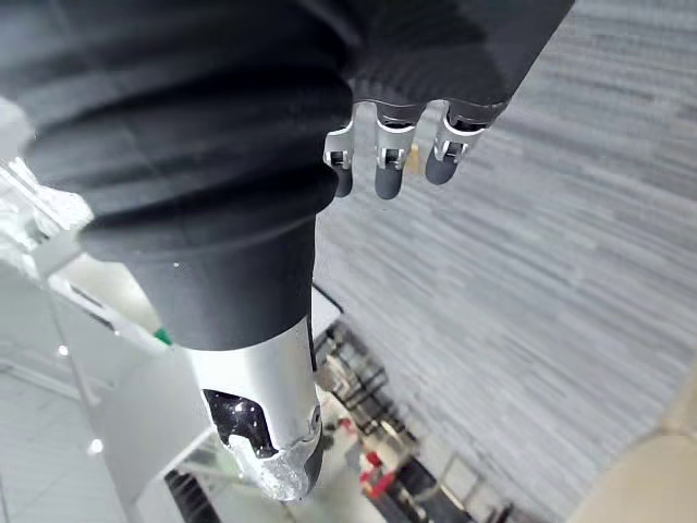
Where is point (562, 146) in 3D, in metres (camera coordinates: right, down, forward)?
(0.489, -0.279, 0.720)

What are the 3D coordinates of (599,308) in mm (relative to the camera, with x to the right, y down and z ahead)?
(697, 95, 880)

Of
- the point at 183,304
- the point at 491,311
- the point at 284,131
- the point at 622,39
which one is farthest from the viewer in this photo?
the point at 491,311

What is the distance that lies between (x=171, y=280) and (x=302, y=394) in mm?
56

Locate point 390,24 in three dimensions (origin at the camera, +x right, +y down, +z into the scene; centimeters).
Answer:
(0.9, -4.7, 6.1)

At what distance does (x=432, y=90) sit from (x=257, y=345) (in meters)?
0.09

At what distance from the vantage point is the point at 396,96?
9.4cm

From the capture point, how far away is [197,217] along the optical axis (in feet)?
0.18

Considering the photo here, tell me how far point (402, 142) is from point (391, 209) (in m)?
1.10

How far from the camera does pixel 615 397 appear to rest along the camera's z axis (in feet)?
3.31

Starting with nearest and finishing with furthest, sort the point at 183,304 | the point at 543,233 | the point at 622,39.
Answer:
the point at 183,304 < the point at 622,39 < the point at 543,233

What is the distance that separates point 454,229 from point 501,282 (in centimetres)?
22.9

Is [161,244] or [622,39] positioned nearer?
[161,244]

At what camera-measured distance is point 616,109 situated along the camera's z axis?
0.62m

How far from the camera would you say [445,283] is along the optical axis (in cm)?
126.5

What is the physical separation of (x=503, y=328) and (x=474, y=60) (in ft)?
4.17

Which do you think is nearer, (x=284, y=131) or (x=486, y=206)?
(x=284, y=131)

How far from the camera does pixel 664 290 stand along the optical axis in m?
0.75

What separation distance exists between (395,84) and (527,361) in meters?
1.35

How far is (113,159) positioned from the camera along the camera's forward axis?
0.141ft

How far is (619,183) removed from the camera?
691 mm

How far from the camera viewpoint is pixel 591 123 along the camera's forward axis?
2.166ft

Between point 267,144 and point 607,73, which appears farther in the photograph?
point 607,73
